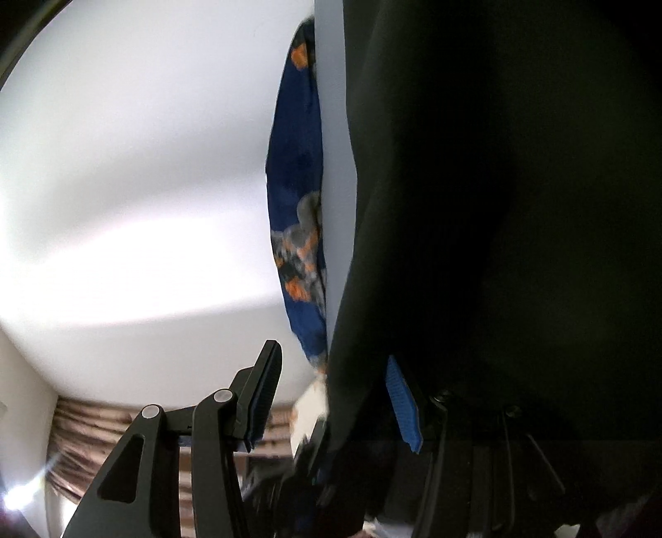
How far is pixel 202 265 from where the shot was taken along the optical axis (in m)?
0.67

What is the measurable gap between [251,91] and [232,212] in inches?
11.90

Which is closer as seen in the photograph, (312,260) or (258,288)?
(312,260)

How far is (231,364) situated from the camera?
977 mm

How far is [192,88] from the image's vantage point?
37.1cm

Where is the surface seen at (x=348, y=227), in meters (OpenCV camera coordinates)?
(0.026, -0.074, 0.349)

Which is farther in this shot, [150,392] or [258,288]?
[150,392]

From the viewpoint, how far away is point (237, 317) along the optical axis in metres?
0.82

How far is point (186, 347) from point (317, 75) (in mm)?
981

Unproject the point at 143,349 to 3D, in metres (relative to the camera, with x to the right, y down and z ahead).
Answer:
(-0.783, 0.287, 0.831)

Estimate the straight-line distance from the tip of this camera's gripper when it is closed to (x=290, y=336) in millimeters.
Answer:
828

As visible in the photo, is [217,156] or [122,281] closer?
[217,156]

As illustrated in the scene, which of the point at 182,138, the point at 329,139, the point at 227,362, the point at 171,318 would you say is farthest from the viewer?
the point at 227,362

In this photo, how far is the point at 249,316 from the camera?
0.83m

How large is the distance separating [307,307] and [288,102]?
1.690ft

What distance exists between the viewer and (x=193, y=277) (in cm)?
68.4

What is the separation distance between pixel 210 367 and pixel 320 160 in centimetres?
94.1

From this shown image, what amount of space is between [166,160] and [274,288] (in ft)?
1.60

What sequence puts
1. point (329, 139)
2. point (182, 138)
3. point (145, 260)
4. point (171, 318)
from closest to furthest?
point (329, 139) < point (182, 138) < point (145, 260) < point (171, 318)

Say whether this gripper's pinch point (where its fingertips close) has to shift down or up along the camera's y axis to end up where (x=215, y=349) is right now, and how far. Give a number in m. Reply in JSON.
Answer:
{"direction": "down", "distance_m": 0.233}

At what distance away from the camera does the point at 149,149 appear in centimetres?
43.0

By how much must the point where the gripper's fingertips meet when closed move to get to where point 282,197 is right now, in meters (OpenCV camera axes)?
(-0.098, -0.209, 0.371)

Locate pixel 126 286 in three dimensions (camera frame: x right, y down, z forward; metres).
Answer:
(-0.665, 0.018, 0.639)

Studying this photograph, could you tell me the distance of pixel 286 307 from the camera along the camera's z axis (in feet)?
2.40

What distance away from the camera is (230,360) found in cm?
95.7

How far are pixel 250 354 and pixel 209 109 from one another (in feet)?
2.80
